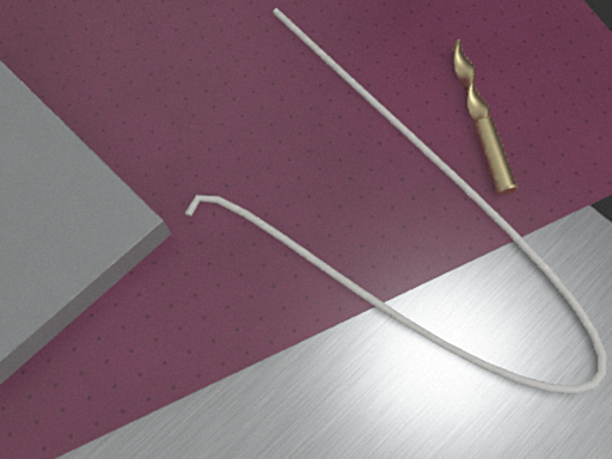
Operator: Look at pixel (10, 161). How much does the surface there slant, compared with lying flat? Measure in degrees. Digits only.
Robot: 0
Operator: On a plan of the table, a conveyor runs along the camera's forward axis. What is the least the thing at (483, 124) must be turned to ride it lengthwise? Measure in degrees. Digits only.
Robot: 9
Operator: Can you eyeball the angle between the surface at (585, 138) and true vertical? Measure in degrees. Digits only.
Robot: 90
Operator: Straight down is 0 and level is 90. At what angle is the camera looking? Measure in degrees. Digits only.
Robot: 22
